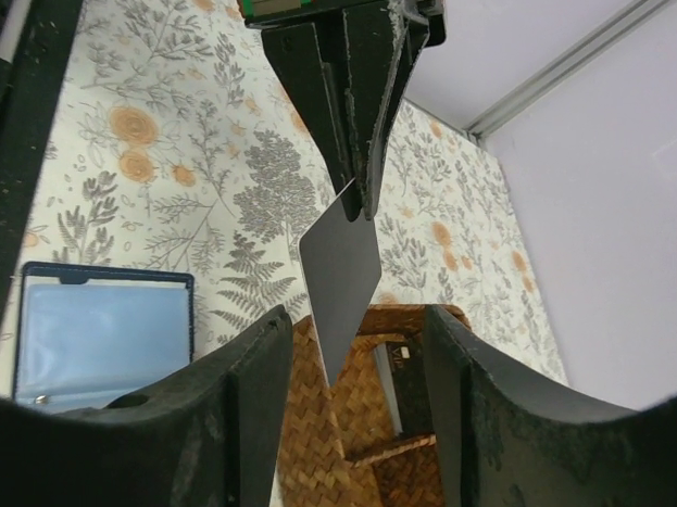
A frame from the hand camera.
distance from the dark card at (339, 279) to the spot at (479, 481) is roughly 3.7 in
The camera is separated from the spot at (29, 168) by 13.1 in.
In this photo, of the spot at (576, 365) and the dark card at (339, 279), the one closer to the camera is the dark card at (339, 279).
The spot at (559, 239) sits 30.1 in from the camera.
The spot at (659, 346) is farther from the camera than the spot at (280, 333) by 19.2 in.
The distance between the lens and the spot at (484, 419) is 2.9 in.
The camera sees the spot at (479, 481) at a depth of 3.1 in.
